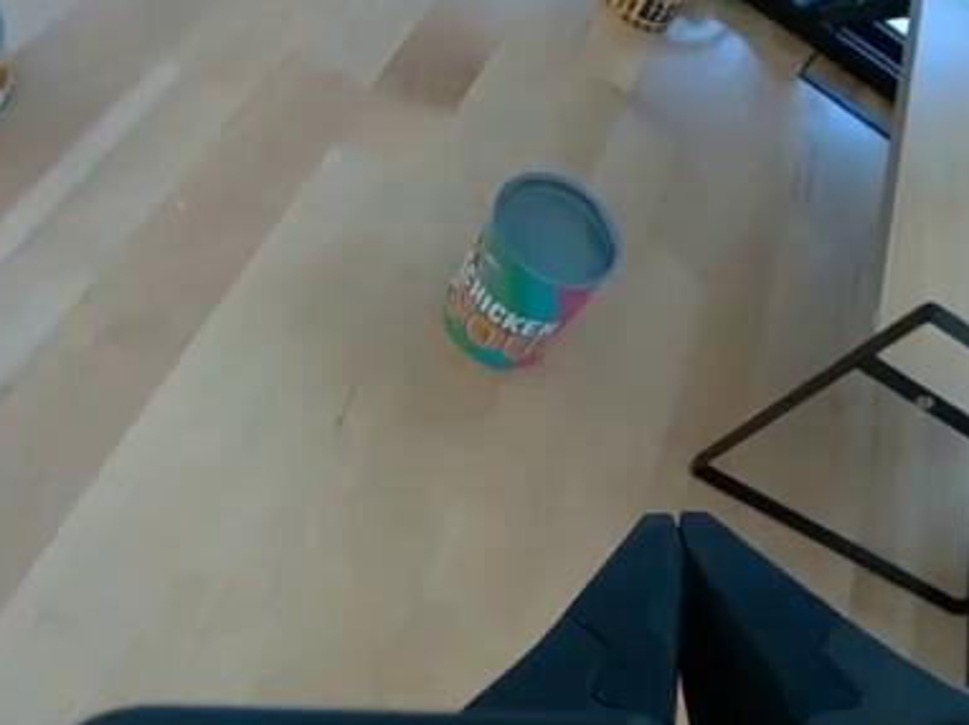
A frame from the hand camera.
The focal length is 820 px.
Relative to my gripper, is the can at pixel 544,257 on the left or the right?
left

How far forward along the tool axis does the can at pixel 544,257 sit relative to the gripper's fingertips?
0.287 m

